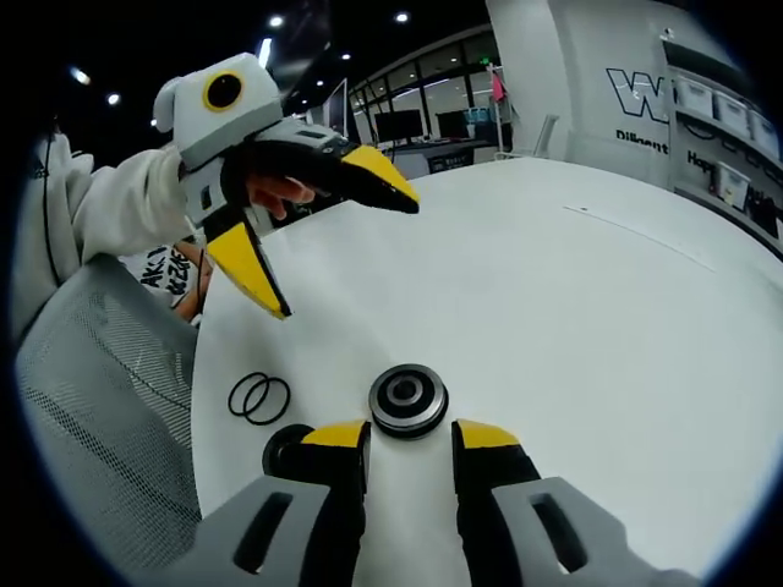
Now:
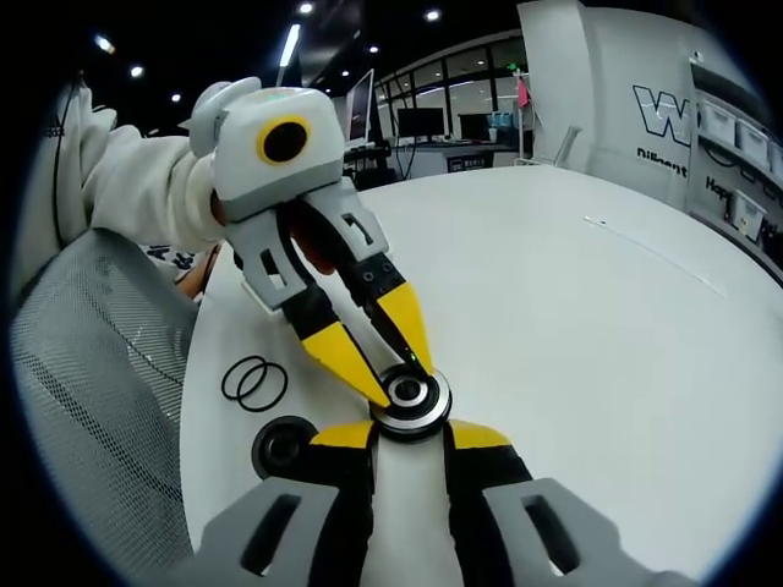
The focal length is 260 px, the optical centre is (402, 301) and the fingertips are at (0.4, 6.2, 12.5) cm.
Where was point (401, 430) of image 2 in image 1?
[399, 427]
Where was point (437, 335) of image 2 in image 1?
[432, 336]
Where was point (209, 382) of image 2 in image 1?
[216, 400]
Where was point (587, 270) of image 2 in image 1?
[571, 259]
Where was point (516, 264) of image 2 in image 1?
[500, 259]
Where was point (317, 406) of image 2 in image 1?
[319, 414]
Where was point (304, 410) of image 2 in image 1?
[307, 418]
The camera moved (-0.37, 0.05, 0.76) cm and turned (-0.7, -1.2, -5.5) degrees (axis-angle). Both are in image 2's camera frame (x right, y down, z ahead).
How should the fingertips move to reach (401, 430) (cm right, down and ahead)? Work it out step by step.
In image 1: (399, 427)
Lens distortion: small
Corrected for the turn = (399, 427) rotated by (0.7, 1.2, 5.5) degrees = (393, 422)
Disparity in x = 393 - 401 = -8 px, too small to triangulate
Depth by eye ≈ 11.2 cm
Right of the camera ≈ -0.1 cm
Down from the camera ≈ 6.1 cm
Offset = (right, down, depth) - fingertips = (-0.1, 6.1, 11.2) - (0.4, 6.2, 12.5) = (-0.5, -0.1, -1.3) cm
Between the fingers? yes
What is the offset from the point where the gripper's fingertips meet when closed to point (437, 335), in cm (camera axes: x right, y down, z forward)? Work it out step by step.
In image 1: (432, 336)
Lens distortion: small
Corrected for the turn = (432, 336) rotated by (0.7, 1.2, 5.5) degrees = (434, 336)
Disparity in x = 434 - 437 = -3 px, too small to triangulate
Depth by eye ≈ 18.0 cm
Right of the camera = (x - centre x) × depth / focal length = (437 - 402) × 18.0 / 260 = 2.4 cm
Down from the camera = (y - centre y) × depth / focal length = (335 - 301) × 18.0 / 260 = 2.4 cm
Offset = (right, down, depth) - fingertips = (2.4, 2.4, 18.0) - (0.4, 6.2, 12.5) = (2.0, -3.8, 5.5) cm
Between the fingers? no
